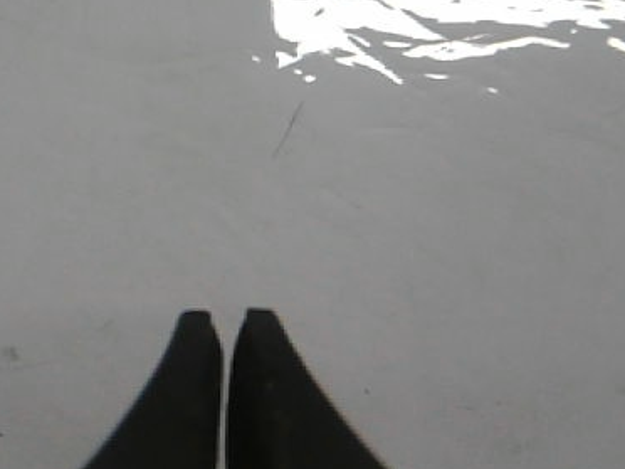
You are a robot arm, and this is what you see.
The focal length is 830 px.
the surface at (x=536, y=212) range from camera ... 7.7 in
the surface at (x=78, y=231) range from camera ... 7.6 in
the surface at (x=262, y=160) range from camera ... 7.8 in
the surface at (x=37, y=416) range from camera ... 7.3 in
